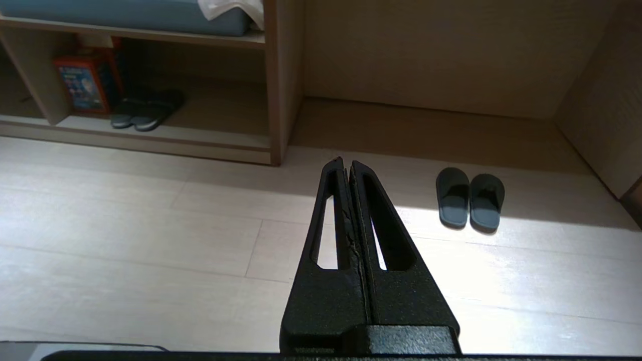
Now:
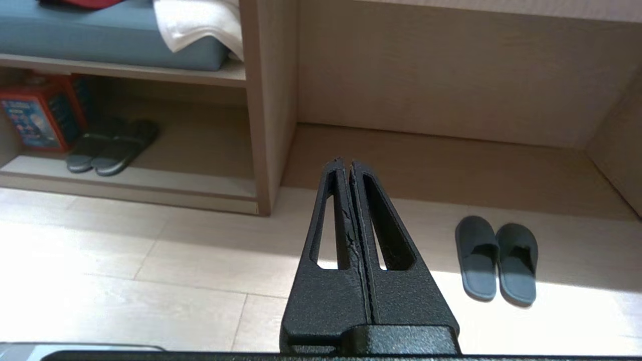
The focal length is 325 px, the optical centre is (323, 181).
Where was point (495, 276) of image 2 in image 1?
[467, 210]
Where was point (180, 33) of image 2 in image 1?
[215, 4]
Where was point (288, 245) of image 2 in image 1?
[295, 188]
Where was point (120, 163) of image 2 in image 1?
[155, 121]
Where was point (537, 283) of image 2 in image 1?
[501, 216]
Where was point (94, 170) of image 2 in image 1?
[133, 126]
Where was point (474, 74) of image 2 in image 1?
[456, 52]
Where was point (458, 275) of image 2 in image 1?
[436, 210]
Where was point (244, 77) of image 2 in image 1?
[263, 41]
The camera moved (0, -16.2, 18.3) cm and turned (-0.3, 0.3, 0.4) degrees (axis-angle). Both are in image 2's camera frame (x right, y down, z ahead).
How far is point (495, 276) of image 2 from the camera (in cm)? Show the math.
In image 1: (467, 210)
Lens distortion: small
Corrected for the turn = (467, 210) rotated by (0.3, -0.3, -0.4) degrees = (465, 207)
Disparity in y = 207 - 276 = -69 px
Pixels from centre = 207 - 181 = 26 px
Depth = (focal length * move down - pixels from centre * move ahead) / disparity = (325 * (-16.2) - 26 * 18.3) / (-69) = (-5265 - 475.8) / (-69) = -5740.8 / (-69) = 83.2 cm
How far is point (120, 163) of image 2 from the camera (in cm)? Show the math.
In image 1: (155, 121)
Lens distortion: small
Corrected for the turn = (155, 121) rotated by (0.3, -0.3, -0.4) degrees = (152, 120)
Disparity in y = 120 - 163 = -43 px
Pixels from centre = 120 - 181 = -61 px
Depth = (focal length * move down - pixels from centre * move ahead) / disparity = (325 * (-16.2) - (-61) * 18.3) / (-43) = (-5265 - (-1116.3)) / (-43) = -4148.7 / (-43) = 96.5 cm
